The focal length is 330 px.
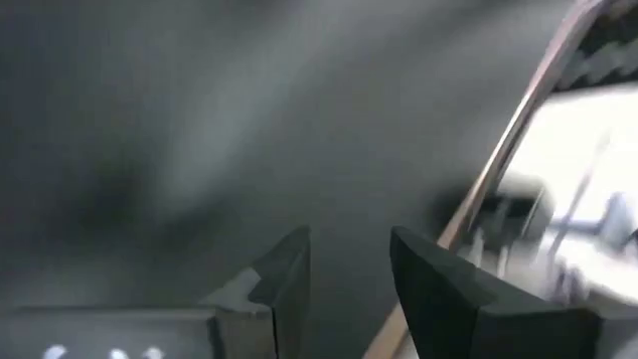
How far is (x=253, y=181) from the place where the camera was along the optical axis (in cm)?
19.6

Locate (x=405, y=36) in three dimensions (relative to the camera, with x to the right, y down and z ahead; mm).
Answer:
(68, -113, 256)

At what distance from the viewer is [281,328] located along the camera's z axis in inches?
2.49

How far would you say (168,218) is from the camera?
173mm

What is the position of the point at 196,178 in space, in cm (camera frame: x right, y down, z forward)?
(-6.7, -0.1, 18.0)

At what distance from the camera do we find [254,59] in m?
0.196

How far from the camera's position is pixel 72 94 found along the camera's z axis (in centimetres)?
15.3

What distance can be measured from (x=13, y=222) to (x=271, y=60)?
151 mm

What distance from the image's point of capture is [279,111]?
0.204m

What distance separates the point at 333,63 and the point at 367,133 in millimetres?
54

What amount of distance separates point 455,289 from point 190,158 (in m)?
0.154

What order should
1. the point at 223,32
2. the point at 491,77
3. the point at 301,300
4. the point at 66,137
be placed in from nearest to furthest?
the point at 301,300 < the point at 66,137 < the point at 223,32 < the point at 491,77

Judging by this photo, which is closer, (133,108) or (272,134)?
(133,108)

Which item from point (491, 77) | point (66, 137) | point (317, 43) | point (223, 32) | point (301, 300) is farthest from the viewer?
point (491, 77)

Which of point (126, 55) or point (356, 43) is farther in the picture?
point (356, 43)

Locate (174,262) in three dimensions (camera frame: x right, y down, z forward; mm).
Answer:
(-77, 45, 174)

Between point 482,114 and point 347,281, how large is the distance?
0.663 feet

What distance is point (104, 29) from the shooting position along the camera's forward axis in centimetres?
16.0

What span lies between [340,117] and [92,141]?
145mm

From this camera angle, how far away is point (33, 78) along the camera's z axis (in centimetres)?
14.7

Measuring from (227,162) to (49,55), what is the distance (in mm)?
93

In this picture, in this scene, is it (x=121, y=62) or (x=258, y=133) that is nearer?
(x=121, y=62)

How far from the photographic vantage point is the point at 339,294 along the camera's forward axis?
8.84 inches
